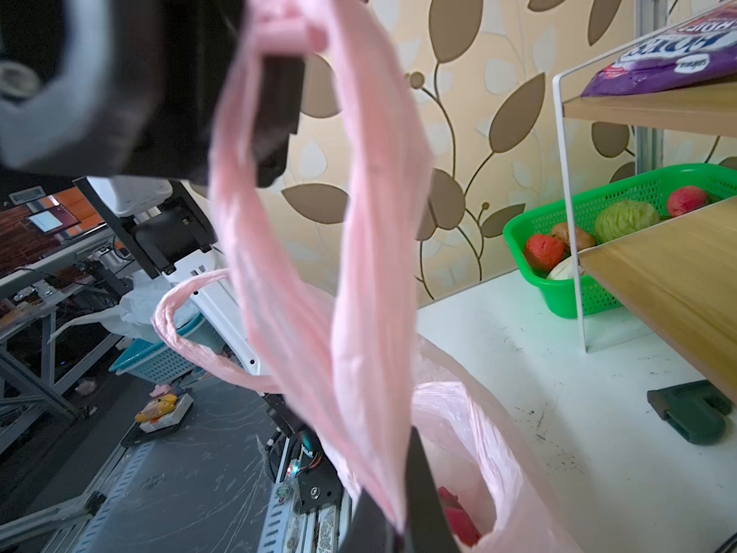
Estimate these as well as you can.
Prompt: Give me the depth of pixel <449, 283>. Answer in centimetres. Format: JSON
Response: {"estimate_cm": 76}

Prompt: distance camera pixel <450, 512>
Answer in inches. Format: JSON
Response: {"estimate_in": 11}

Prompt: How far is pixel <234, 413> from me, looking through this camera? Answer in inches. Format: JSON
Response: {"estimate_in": 27}

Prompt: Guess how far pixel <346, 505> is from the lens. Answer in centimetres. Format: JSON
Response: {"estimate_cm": 7}

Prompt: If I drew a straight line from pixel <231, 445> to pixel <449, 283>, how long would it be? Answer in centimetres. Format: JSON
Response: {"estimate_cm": 55}

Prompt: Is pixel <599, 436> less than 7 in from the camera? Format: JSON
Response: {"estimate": false}

